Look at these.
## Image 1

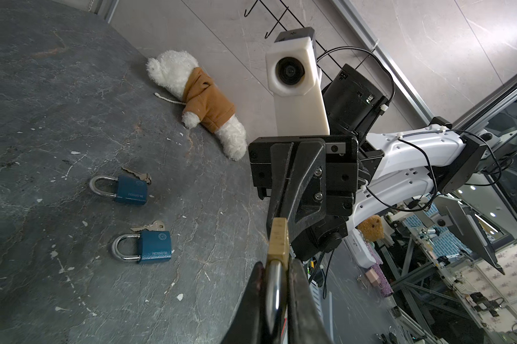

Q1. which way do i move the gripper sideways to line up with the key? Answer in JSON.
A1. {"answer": "left"}

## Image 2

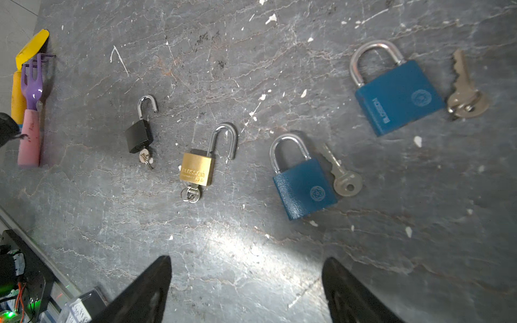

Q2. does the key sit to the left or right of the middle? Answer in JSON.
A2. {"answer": "right"}

